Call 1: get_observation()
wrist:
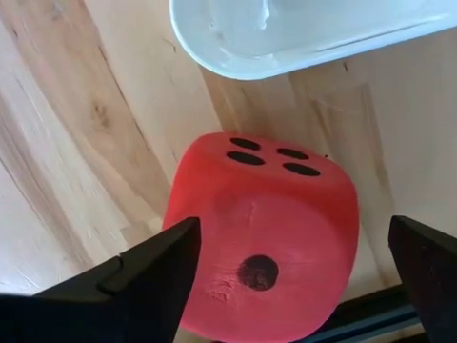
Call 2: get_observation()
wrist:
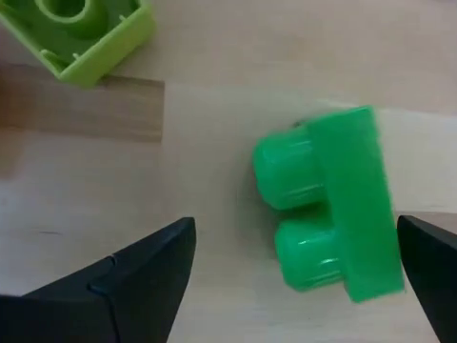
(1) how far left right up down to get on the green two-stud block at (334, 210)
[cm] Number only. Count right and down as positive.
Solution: (+1.1, -1.0)
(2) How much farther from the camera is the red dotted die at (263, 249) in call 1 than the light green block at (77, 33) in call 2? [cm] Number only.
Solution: 2.5
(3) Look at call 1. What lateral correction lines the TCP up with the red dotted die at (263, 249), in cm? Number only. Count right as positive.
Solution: -1.3
